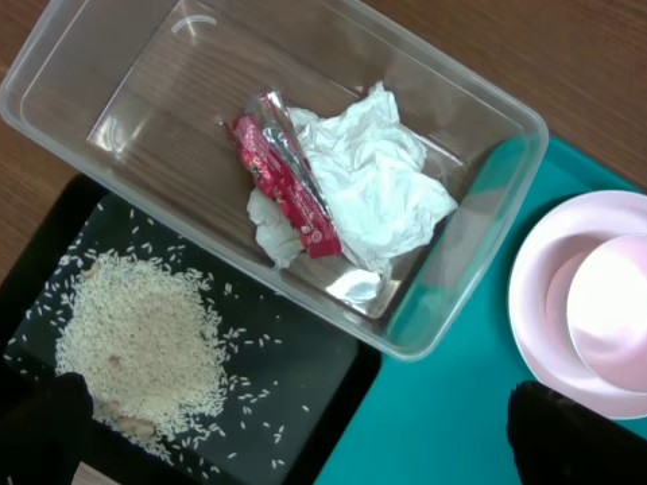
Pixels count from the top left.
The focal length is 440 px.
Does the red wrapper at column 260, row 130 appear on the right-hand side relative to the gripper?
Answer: no
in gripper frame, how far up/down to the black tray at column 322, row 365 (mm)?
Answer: down by 178
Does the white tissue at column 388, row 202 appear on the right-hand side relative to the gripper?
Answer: yes
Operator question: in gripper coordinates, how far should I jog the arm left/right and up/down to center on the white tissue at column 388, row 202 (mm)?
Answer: right by 68, down by 52
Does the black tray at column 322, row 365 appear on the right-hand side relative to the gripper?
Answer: yes
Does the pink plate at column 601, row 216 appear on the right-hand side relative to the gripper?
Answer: yes
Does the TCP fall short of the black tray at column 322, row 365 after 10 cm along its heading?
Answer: yes
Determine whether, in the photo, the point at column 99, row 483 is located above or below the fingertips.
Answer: below
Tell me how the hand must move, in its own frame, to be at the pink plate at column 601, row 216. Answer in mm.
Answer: right by 257, down by 70, forward by 275
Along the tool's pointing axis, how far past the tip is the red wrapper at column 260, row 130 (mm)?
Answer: 256
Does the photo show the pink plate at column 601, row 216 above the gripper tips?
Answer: yes
